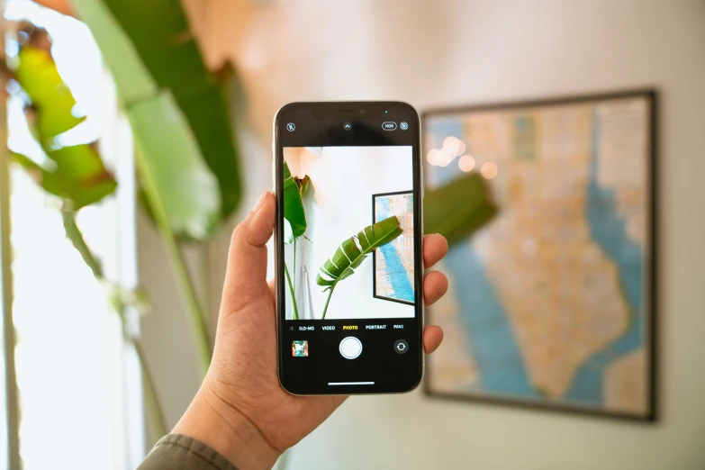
farther target (point [636, 91], the smartphone seen at [348, 248])	point [636, 91]
camera-to-point [186, 164] distance	20.6 in
less depth (point [220, 381] vs point [211, 203])	point [220, 381]
dist point [636, 91] to the smartphone seen at [348, 248]	11.3 in
point-to-point distance point [220, 381]–point [211, 203]	8.1 in
